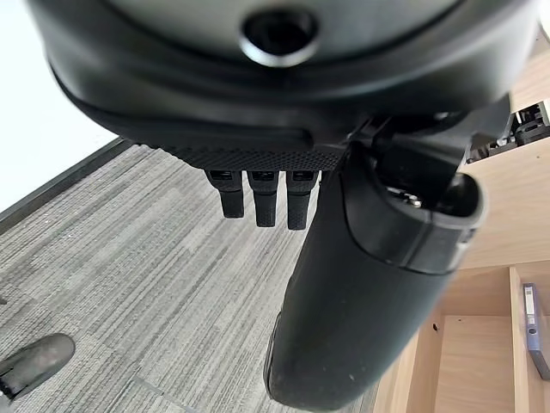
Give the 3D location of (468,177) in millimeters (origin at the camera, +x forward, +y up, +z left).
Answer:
(60, 9, -42)

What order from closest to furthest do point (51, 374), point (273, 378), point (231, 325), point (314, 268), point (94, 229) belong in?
point (314, 268)
point (273, 378)
point (51, 374)
point (94, 229)
point (231, 325)

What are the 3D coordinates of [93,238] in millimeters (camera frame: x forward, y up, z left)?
(538, -45, 400)

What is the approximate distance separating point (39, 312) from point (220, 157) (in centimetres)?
59.7

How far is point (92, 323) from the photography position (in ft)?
1.659

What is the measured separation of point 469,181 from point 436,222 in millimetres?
19

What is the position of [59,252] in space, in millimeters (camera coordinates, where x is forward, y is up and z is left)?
(501, -68, 438)

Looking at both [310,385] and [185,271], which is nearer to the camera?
[310,385]

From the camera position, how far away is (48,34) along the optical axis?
0.043 meters

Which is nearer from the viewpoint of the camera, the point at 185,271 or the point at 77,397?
the point at 77,397

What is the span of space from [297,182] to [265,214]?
2.31 inches

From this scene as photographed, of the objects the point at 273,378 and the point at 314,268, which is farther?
the point at 273,378

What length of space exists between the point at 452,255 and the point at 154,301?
641 millimetres

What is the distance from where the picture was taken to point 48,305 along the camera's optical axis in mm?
474

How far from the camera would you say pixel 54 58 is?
0.152 feet

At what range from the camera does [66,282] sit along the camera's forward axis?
49.7cm

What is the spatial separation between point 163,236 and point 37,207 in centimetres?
23.0

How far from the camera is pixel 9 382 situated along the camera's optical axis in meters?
0.405

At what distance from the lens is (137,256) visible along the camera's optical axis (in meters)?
0.576

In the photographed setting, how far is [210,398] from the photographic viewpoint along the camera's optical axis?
0.599 metres

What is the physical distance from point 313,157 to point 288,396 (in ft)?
0.254

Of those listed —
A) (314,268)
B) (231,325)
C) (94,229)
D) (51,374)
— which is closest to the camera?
(314,268)

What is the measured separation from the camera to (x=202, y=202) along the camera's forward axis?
695mm
